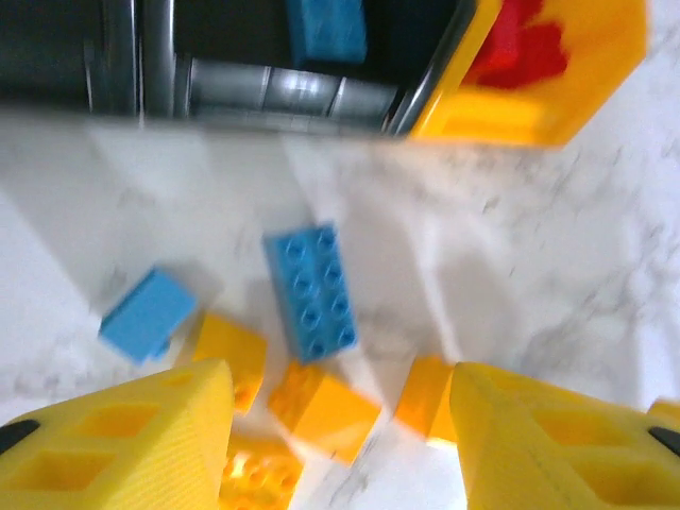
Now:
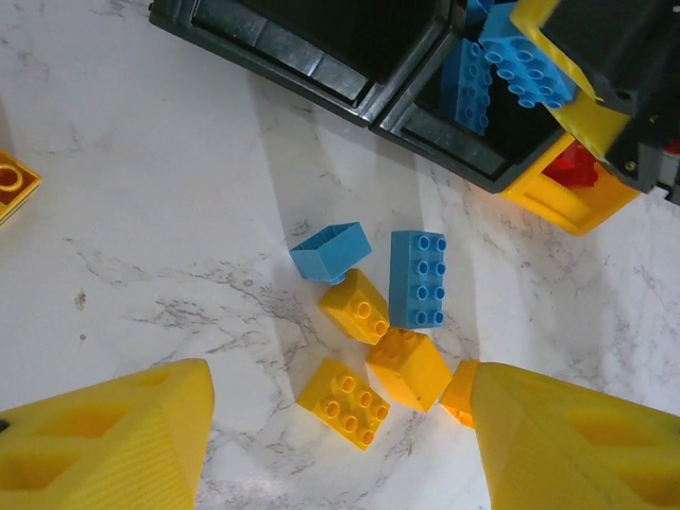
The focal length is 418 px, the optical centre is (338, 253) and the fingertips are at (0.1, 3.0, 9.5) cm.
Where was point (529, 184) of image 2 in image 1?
[450, 107]
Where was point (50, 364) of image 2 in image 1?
out of view
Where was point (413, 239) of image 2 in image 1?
[280, 249]
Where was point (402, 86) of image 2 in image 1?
[140, 38]
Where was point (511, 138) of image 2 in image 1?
[400, 47]
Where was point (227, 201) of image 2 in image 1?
out of view
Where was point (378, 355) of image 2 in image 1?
[276, 405]
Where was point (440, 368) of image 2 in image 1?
[357, 405]
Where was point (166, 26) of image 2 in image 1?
out of view
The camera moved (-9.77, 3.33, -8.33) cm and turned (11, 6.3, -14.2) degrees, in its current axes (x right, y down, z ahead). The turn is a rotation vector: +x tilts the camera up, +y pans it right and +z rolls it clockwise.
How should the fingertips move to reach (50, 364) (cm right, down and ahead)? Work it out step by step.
In image 1: out of view, so can't triangulate
Depth ≈ 17.7 cm
Right of the camera ≈ -12.4 cm
Down from the camera ≈ 4.8 cm
From the fingertips = (right, down, depth) - fingertips = (-12.4, 4.8, 17.7) - (0.1, 3.0, 9.5) = (-12.5, 1.8, 8.2) cm
Would closing now pinch that exact spot? no
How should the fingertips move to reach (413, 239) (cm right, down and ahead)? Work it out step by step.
In image 1: (280, 249)
Lens distortion: small
Without the rotation = (280, 249) rotated by (-11, -6.3, 14.2) degrees = (224, 310)
Parallax in x = 224 - 413 = -189 px
Pixels from centre = 224 - 338 = -114 px
Depth = (focal length × move right - pixels from centre × move ahead) / parallax = (418 × (-9.77) - (-114) × (-8.33)) / (-189) = (-4083.86 - 949.62) / (-189) = -5033.48 / (-189) = 26.6 cm
Right of the camera = (x - centre x) × depth / focal length = (413 - 338) × 26.6 / 418 = 4.8 cm
Down from the camera = (y - centre y) × depth / focal length = (239 - 253) × 26.6 / 418 = -0.9 cm
From the fingertips = (right, down, depth) - fingertips = (4.8, -0.9, 26.6) - (0.1, 3.0, 9.5) = (4.7, -3.9, 17.1) cm
Would closing now pinch that exact spot? no
